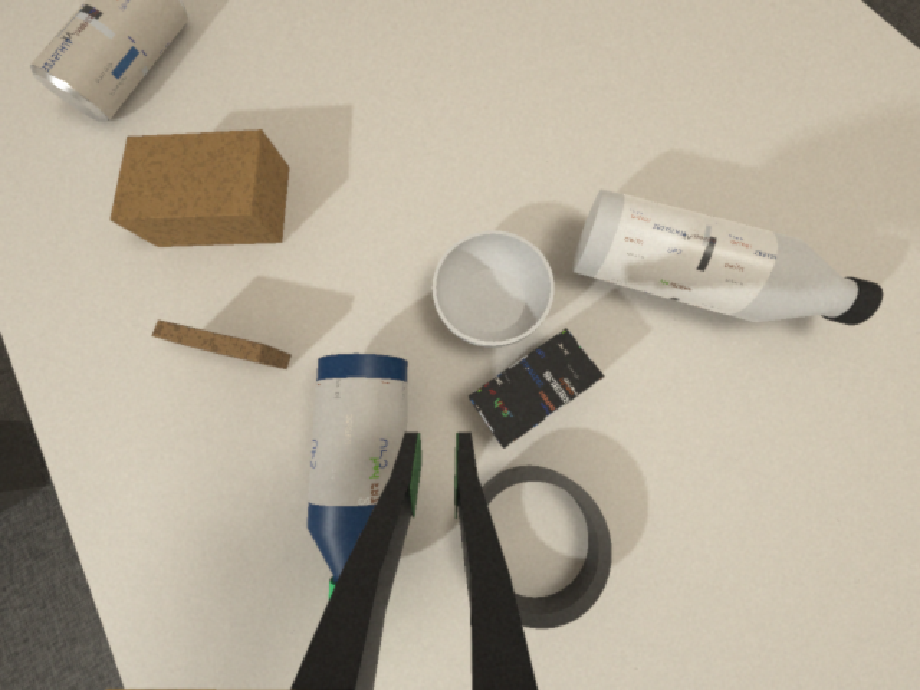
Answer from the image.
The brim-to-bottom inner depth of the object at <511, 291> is 29 mm.
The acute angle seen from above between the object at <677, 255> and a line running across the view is 18 degrees.
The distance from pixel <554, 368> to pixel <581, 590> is 138 mm.
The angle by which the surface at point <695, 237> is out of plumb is 85 degrees.
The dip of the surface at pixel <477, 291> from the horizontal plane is 0 degrees.
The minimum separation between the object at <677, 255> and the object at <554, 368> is 45 mm.
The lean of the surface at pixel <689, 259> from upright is 58 degrees.
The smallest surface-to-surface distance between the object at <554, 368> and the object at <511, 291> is 11 mm.
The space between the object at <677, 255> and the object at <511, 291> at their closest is 18 mm.
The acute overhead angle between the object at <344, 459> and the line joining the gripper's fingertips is 89 degrees.
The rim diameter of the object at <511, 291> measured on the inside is 80 mm.
